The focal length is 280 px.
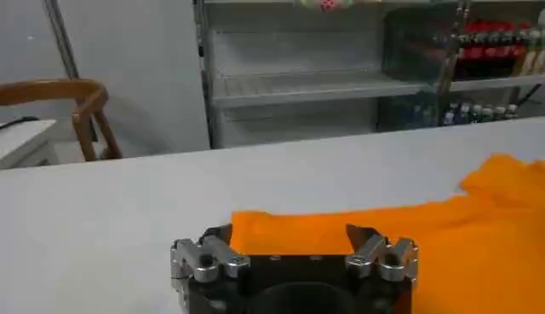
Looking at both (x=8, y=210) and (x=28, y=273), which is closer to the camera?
(x=28, y=273)

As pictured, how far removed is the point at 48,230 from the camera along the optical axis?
31.7cm

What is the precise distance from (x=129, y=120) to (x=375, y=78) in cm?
136.1

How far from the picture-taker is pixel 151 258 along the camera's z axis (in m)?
0.280

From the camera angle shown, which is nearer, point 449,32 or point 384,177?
point 384,177

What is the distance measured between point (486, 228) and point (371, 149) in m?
0.223

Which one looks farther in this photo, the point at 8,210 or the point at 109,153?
the point at 109,153

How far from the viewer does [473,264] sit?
261mm

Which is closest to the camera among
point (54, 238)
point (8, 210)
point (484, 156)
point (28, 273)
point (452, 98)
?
point (28, 273)

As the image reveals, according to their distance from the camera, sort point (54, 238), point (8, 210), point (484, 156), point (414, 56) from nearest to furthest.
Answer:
1. point (54, 238)
2. point (8, 210)
3. point (484, 156)
4. point (414, 56)

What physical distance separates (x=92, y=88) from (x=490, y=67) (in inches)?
72.92

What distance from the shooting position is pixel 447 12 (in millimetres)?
1062

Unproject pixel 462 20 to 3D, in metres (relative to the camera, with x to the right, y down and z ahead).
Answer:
(0.706, -0.519, 1.038)

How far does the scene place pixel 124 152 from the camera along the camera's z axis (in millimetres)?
1686

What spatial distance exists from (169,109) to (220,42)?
51.1 cm

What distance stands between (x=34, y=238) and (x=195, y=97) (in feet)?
4.409

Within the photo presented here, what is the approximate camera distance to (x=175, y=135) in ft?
5.469

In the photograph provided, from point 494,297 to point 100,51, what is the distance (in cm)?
174.4

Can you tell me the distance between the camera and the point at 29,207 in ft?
1.171

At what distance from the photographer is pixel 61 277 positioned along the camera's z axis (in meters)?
0.259

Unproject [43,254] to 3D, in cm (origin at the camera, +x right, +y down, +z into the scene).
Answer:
(-23.6, 9.6, 28.6)

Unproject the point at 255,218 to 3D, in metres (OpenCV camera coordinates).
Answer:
(-0.021, 0.067, 0.324)

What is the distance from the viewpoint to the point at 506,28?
125.3 cm
